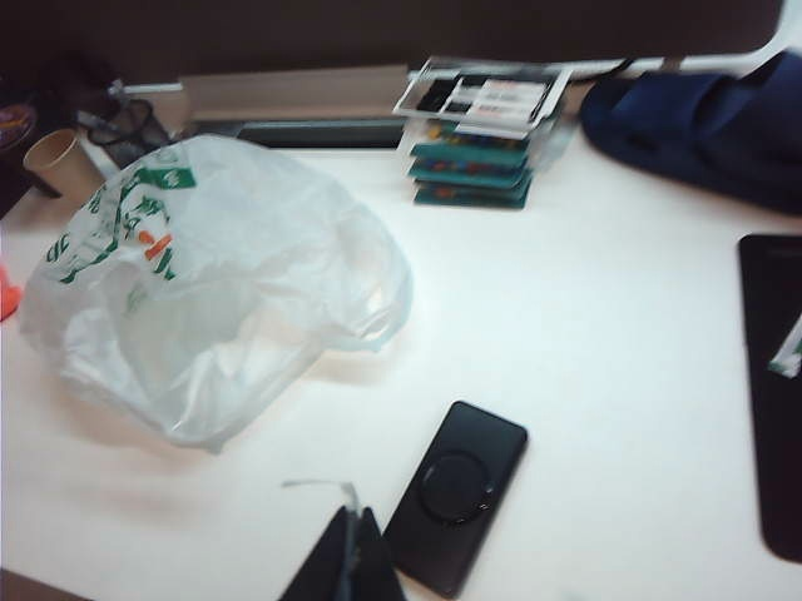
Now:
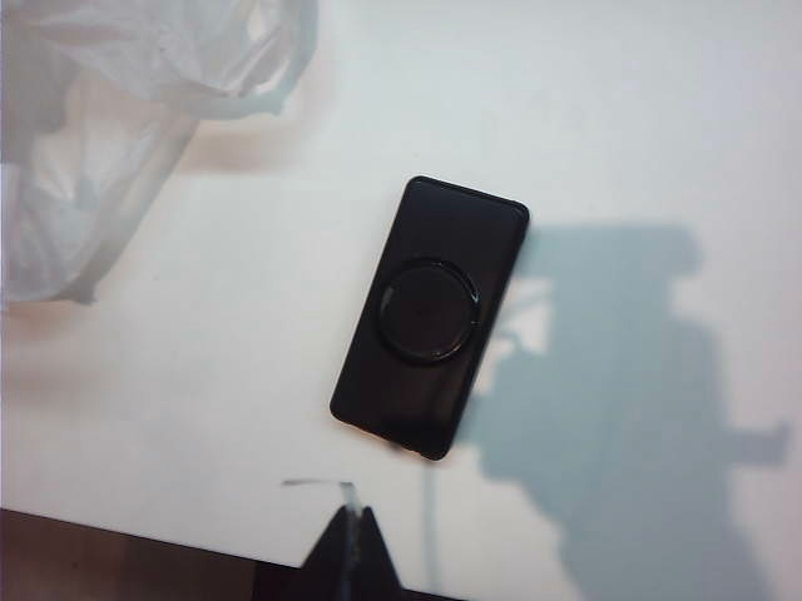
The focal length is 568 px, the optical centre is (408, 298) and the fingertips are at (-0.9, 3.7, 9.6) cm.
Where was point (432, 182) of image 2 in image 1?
[469, 406]
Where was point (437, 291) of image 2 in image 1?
[463, 473]
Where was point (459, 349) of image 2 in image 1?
[471, 517]
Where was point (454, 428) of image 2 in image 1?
[464, 576]
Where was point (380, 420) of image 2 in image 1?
[413, 562]
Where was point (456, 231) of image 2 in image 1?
[480, 437]
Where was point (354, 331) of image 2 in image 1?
[403, 492]
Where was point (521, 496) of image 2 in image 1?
out of view
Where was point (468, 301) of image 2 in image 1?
[482, 483]
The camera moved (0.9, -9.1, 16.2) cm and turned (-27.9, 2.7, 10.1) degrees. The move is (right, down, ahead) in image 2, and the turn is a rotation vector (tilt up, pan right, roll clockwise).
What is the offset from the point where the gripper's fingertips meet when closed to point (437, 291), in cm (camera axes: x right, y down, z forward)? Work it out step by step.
In image 1: (463, 473)
Lens distortion: small
Corrected for the turn = (463, 473) rotated by (27.9, -2.7, -10.1) degrees = (439, 181)
Parallax in y = 181 − 291 = -110 px
Pixels from centre = 181 − 298 = -117 px
Depth = (focal length × move down − pixels from centre × move ahead) / parallax = (568 × (-9.1) − (-117) × 16.2) / (-110) = (-5168.8 − (-1895.4)) / (-110) = -3273.4 / (-110) = 29.8 cm
Right of the camera = (x − centre x) × depth / focal length = (437 − 408) × 29.8 / 568 = 1.5 cm
Down from the camera = (y − centre y) × depth / focal length = (291 − 298) × 29.8 / 568 = -0.4 cm
Offset = (right, down, depth) − fingertips = (1.5, -0.4, 29.8) − (-0.9, 3.7, 9.6) = (2.4, -4.1, 20.2) cm
Between the fingers? no
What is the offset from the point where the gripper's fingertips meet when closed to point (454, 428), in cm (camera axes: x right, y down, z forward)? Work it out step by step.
In image 1: (464, 576)
Lens distortion: small
Corrected for the turn = (464, 576) rotated by (27.9, -2.7, -10.1) degrees = (452, 271)
Parallax in y = 271 − 428 = -157 px
Pixels from centre = 271 − 298 = -27 px
Depth = (focal length × move down − pixels from centre × move ahead) / parallax = (568 × (-9.1) − (-27) × 16.2) / (-157) = (-5168.8 − (-437.4)) / (-157) = -4731.4 / (-157) = 30.1 cm
Right of the camera = (x − centre x) × depth / focal length = (454 − 408) × 30.1 / 568 = 2.4 cm
Down from the camera = (y − centre y) × depth / focal length = (428 − 298) × 30.1 / 568 = 6.9 cm
Offset = (right, down, depth) − fingertips = (2.4, 6.9, 30.1) − (-0.9, 3.7, 9.6) = (3.3, 3.2, 20.5) cm
Between the fingers? no
